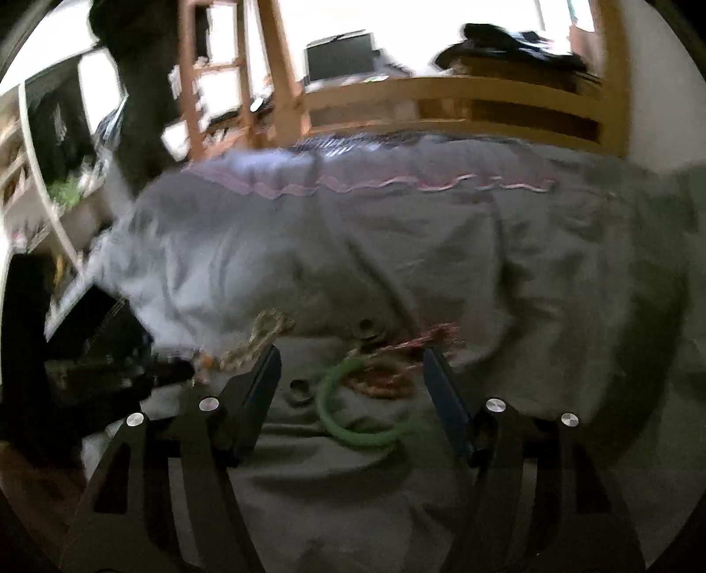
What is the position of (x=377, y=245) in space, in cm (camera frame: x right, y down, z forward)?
(2.4, -3.8, 26.4)

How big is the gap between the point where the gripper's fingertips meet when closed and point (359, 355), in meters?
0.08

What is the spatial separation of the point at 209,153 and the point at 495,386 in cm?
85.7

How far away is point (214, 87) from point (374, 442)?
9.507 ft

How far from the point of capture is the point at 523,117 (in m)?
0.59

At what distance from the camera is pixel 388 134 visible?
695mm

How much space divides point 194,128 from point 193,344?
65.7cm

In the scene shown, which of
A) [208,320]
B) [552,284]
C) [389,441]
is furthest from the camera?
[208,320]

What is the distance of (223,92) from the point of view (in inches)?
72.52

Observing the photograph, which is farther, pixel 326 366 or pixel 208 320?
pixel 208 320

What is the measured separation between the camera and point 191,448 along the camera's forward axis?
2.06 inches

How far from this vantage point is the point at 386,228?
11.25 inches

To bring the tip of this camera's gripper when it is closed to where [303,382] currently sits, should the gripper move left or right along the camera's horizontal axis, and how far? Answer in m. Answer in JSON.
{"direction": "left", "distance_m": 0.038}

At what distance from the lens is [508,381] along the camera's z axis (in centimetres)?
13.6

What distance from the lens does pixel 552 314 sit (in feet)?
0.50

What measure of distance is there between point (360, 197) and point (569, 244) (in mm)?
261

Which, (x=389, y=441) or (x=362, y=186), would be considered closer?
(x=389, y=441)

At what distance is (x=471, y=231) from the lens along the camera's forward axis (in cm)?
24.3

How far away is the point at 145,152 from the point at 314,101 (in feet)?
3.34

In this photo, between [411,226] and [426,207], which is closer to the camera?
[411,226]

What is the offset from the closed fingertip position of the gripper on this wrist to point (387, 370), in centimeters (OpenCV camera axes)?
(2.4, 2.6, 6.2)

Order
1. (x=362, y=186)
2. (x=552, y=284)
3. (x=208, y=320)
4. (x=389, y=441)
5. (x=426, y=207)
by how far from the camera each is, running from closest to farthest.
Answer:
(x=389, y=441)
(x=552, y=284)
(x=208, y=320)
(x=426, y=207)
(x=362, y=186)

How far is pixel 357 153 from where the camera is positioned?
505 millimetres

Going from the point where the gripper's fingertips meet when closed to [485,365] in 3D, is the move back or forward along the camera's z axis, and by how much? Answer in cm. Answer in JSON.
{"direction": "forward", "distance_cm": 2.1}

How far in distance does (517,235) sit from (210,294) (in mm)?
329

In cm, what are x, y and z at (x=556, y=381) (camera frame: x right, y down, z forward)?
(12.3, 5.8, 12.4)

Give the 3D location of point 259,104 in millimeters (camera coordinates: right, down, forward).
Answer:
(-612, -1181, 1426)
